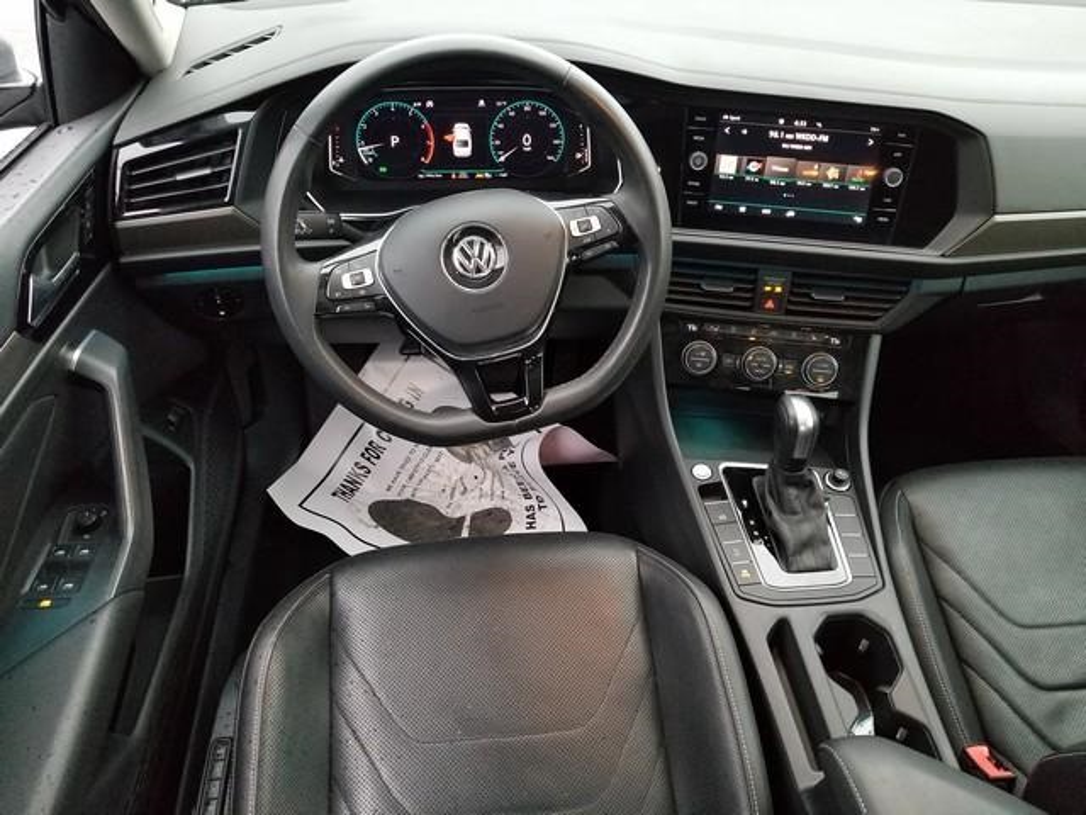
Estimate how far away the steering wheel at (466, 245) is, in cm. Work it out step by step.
Opposite edges: (259, 240), (673, 240)
Actual span ≈ 38.7 cm
Apparent span = 673 − 259 = 414 px
Focal length ≈ 820 px
Depth = focal length × actual span / apparent span = 820 × 38.7 / 414 = 76.7 cm
